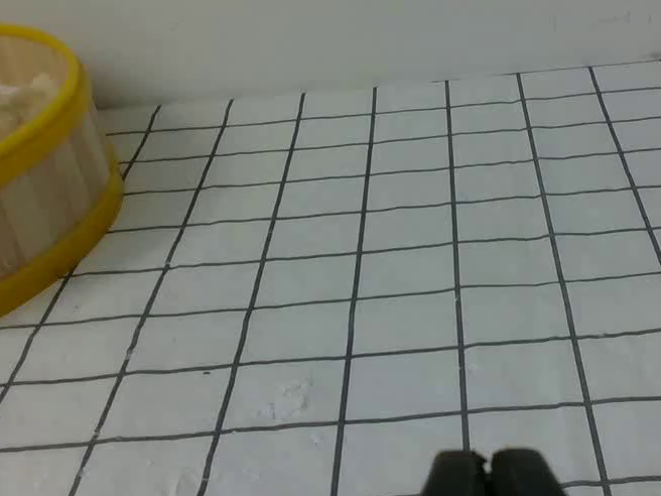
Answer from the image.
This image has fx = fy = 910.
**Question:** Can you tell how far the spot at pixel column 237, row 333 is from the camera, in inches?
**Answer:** 16.1 in.

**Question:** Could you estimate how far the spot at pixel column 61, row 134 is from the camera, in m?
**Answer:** Around 0.469 m.

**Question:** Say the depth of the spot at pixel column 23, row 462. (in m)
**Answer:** It's about 0.363 m away.

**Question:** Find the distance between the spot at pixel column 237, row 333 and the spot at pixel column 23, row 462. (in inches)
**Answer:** Best guess: 3.9 in.

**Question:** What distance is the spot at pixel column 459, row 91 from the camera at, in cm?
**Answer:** Depth: 59.1 cm.

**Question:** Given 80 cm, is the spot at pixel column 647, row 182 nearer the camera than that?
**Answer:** Yes

